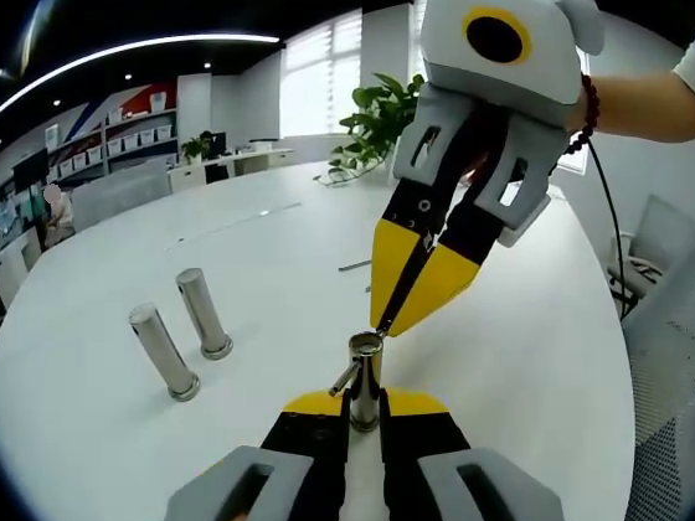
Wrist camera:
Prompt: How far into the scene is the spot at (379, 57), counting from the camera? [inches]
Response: 90.0 inches

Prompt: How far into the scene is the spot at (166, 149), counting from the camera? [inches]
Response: 151.2 inches

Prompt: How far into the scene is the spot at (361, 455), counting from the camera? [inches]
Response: 4.2 inches

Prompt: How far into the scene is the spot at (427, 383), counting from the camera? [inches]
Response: 5.7 inches

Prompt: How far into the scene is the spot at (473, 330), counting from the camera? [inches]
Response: 7.4 inches

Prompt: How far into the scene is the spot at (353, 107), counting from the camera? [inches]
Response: 114.0 inches

